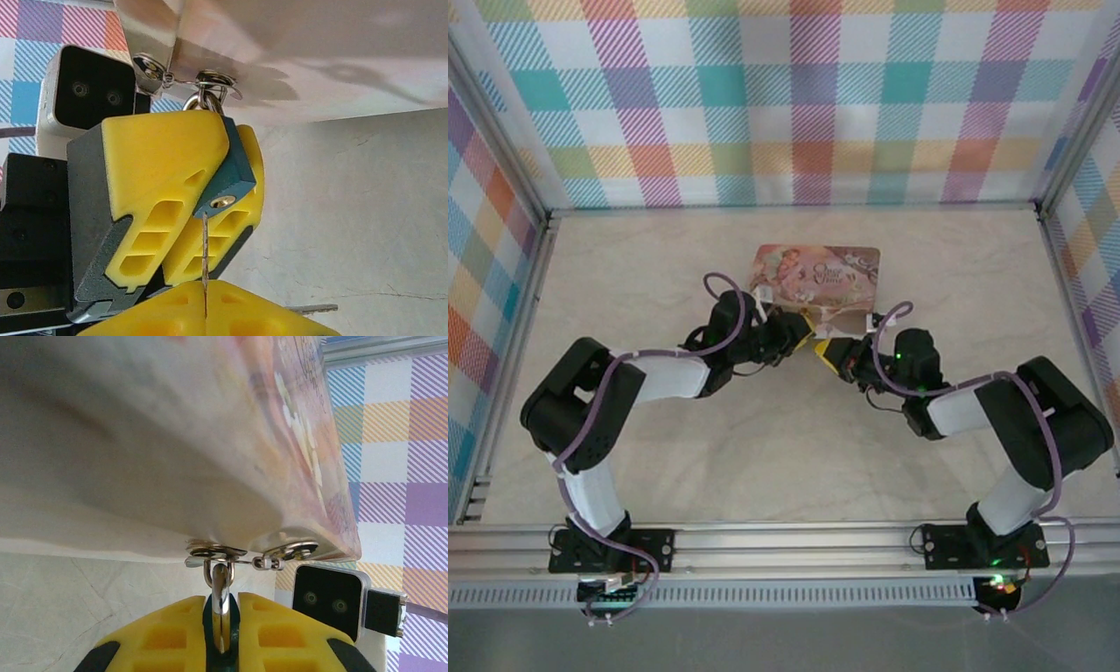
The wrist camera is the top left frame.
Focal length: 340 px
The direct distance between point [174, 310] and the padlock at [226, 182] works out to four centimetres.
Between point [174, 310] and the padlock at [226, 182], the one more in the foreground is point [174, 310].
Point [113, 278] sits eleven centimetres from the camera.
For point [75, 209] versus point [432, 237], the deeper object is point [432, 237].
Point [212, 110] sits eleven centimetres from the camera.
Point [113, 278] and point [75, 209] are three centimetres apart.
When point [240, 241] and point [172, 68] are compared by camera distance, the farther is point [240, 241].
